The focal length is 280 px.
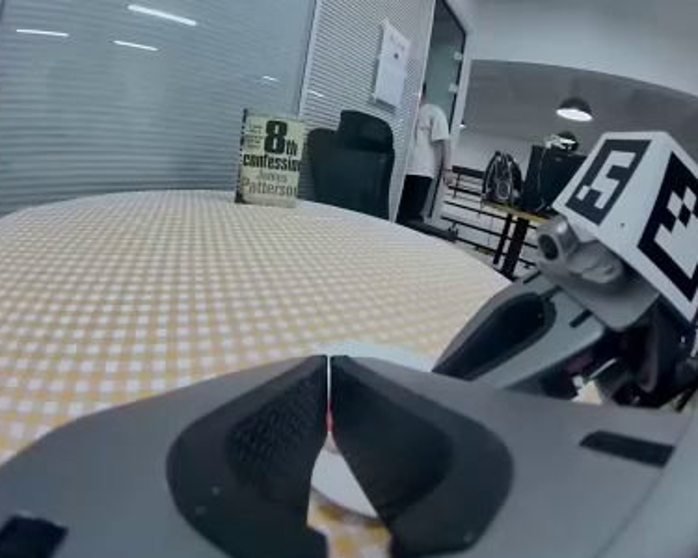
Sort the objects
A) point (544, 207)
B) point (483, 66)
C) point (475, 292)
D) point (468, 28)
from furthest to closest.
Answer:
point (483, 66)
point (468, 28)
point (544, 207)
point (475, 292)

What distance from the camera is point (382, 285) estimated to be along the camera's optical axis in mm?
425

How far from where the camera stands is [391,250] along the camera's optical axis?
57.9 cm

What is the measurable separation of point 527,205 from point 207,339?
219.8 centimetres

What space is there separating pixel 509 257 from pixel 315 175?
5.524 feet

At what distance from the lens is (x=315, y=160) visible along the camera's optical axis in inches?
44.56

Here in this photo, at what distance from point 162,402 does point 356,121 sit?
4.219 ft

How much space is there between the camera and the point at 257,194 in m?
0.699

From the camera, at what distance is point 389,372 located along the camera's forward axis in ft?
0.321

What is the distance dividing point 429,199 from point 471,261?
2.338 meters

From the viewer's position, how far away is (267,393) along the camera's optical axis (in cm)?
8.5

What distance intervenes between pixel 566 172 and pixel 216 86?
6.984ft

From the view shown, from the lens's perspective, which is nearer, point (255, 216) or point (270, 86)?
point (255, 216)

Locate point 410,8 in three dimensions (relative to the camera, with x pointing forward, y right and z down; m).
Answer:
(1.273, 0.449, -1.683)

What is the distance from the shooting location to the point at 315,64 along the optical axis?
3.216 feet

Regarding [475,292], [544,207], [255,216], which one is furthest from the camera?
[544,207]

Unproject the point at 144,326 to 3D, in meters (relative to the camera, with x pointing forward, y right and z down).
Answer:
(0.231, -0.192, 0.053)

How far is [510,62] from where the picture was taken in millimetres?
2019

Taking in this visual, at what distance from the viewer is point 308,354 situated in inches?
10.28

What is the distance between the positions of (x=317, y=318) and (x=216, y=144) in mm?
836

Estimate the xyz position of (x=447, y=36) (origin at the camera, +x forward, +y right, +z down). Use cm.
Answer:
(197.3, 100.2, -220.3)

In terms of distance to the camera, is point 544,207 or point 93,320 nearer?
point 93,320

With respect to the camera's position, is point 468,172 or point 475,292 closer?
point 475,292
